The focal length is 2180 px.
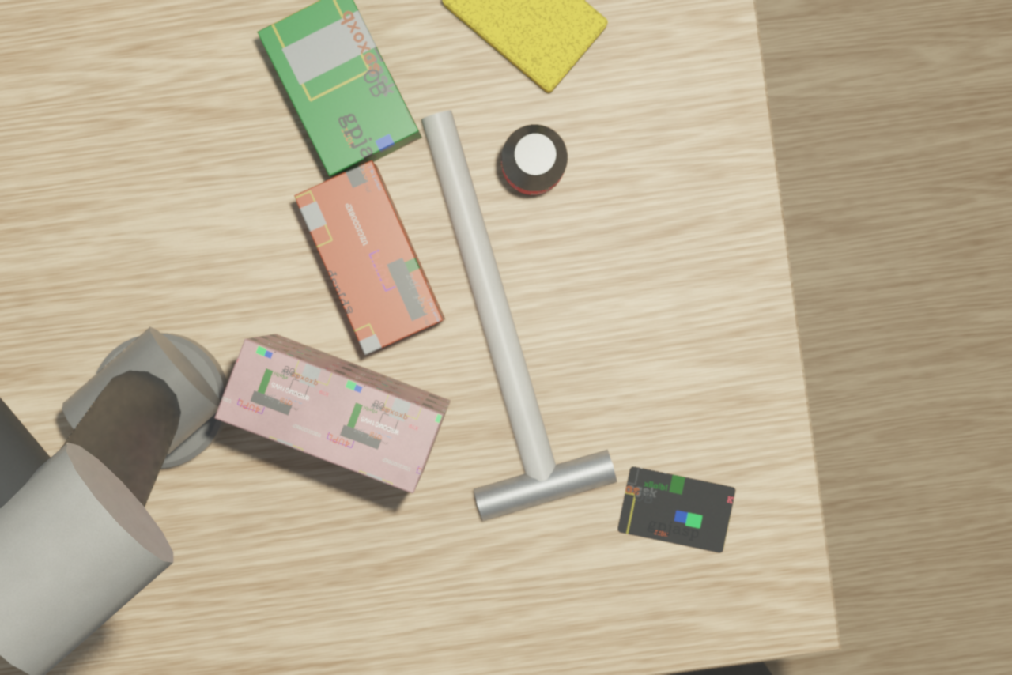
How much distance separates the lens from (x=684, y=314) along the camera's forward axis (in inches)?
67.94

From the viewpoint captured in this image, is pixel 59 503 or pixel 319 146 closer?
pixel 59 503

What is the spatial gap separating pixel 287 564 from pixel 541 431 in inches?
9.00

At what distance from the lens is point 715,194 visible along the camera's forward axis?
172.4 cm

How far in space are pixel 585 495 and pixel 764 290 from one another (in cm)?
21.6

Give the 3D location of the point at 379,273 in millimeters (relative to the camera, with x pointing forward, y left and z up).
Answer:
(1652, 96, 49)

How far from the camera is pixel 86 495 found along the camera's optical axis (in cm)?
106.0

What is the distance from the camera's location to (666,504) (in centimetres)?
172.8

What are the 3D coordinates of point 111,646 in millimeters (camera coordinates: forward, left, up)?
(1731, 314, -246)

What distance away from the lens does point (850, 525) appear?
2.546 m

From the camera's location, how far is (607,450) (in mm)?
1710

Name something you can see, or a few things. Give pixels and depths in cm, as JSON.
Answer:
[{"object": "box", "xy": [369, 257], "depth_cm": 165.2}]

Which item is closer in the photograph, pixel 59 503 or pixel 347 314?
pixel 59 503

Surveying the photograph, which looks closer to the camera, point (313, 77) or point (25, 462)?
point (25, 462)

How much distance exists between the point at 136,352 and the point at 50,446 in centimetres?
17.4

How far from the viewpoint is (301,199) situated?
1.651 metres

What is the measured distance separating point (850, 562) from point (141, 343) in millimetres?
1186

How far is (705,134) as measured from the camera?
1723 mm
